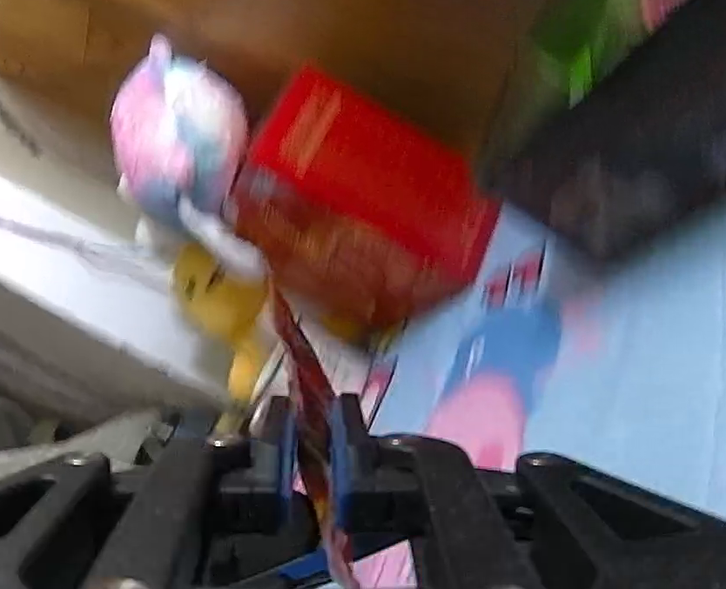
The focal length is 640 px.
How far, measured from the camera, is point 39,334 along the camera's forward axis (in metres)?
0.990

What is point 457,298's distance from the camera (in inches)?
19.98

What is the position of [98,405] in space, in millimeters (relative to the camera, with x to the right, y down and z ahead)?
(-488, 213, 1128)

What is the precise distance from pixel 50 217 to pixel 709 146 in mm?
921

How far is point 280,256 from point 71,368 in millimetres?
677

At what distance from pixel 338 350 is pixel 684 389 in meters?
0.430

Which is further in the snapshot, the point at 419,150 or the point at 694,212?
the point at 419,150

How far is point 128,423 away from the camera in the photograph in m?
0.972

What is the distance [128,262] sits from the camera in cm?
95.1

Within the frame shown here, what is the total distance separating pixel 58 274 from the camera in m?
0.896

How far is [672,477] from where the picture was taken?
8.30 inches

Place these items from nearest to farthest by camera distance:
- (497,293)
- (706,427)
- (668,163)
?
1. (706,427)
2. (668,163)
3. (497,293)

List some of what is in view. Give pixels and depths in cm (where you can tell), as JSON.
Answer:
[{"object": "red snack packet", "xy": [317, 397]}, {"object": "blue cartoon bedsheet", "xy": [674, 344], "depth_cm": 24.6}, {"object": "yellow toy", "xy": [221, 301], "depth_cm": 66.2}, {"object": "red gift box", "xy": [360, 214], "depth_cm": 48.3}, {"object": "plush toy", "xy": [178, 144], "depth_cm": 51.5}]

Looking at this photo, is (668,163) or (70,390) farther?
(70,390)

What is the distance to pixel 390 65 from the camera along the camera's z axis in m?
0.510

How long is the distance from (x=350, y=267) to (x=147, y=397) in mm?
626

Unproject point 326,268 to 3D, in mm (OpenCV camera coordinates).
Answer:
(-32, -23, 574)

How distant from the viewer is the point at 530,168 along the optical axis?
287mm
